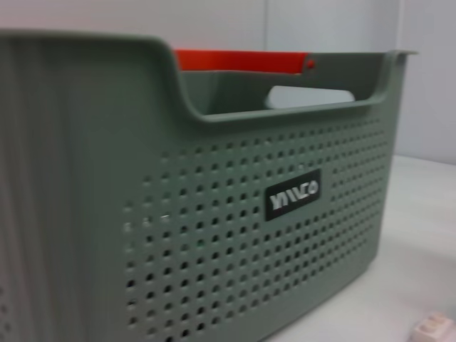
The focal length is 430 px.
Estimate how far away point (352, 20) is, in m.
0.720
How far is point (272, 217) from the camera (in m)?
0.265
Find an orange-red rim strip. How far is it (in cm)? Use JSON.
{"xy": [242, 60], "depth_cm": 51.3}
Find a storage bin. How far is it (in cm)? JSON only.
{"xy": [214, 236], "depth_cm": 23.7}
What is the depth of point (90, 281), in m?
0.194
